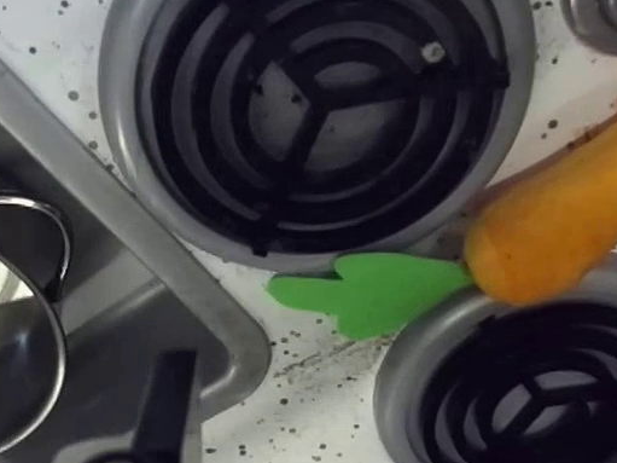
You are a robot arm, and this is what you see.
Could you check if the spot at <577, 272> is closer to the camera than 600 mm?
Options: Yes | No
Yes
Given the spot at <318, 155> and the spot at <185, 342>, return the one farther from the camera.
Options: the spot at <318, 155> | the spot at <185, 342>
the spot at <185, 342>
distance the spot at <583, 157> and the spot at <523, 23>
Options: 32 mm | 50 mm
50 mm
Tell me the distance between the spot at <40, 30> and the spot at <185, 342>.
Options: 264 mm | 133 mm | 525 mm | 67 mm
133 mm
What's the distance to the spot at <40, 30> from the camera position?
Options: 424 mm | 262 mm
262 mm
Next, the distance between the spot at <285, 129> and the spot at <318, 155>.
14 mm
The spot at <583, 157> — depth?
Options: 136 mm | 30 mm | 63 mm | 292 mm
292 mm
The spot at <523, 23> closer than 210 mm to the lens?
Options: Yes | No
No
